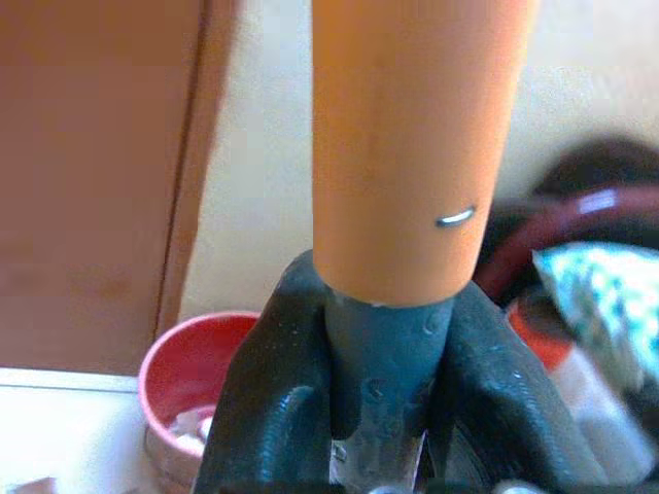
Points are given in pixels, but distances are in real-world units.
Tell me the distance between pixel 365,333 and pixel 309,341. Roughly 0.4 inches in a straight line.
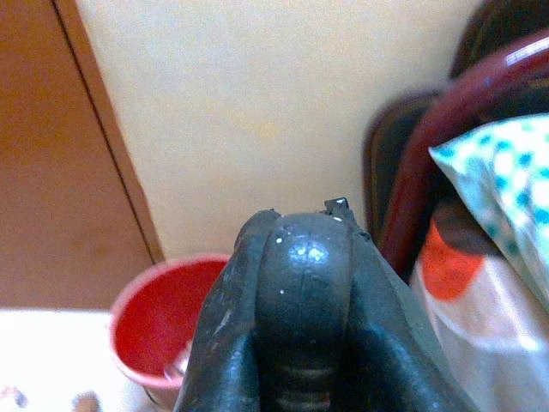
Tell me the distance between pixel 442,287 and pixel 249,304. Roughly 17.0 inches in a straight line.
